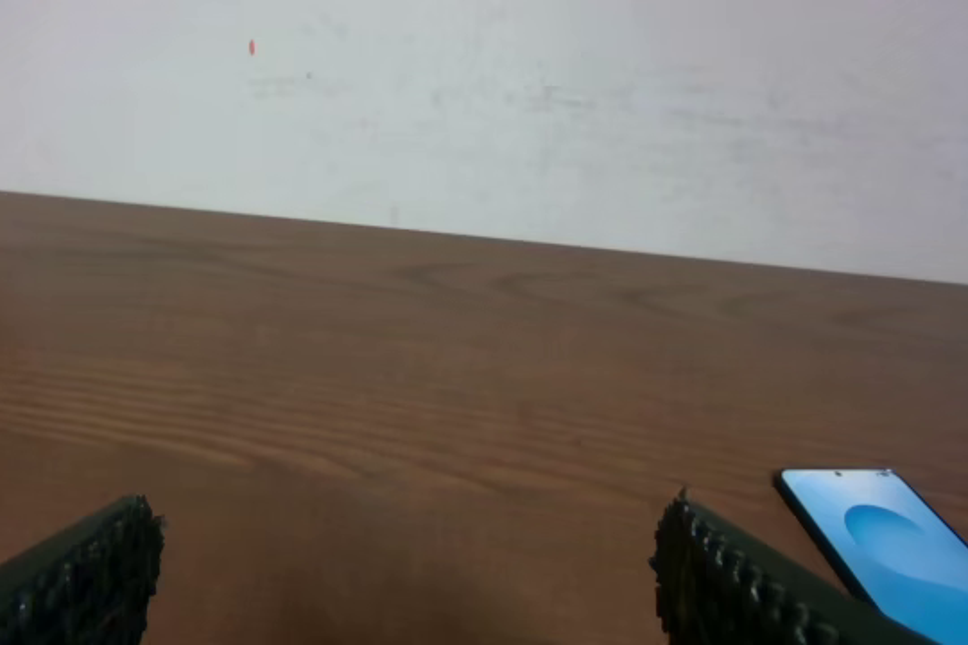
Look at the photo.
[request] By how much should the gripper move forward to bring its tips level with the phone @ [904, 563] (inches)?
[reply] 5.3
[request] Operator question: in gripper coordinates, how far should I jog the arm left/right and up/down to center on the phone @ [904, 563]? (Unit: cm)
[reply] right by 24.5, then down by 16.1
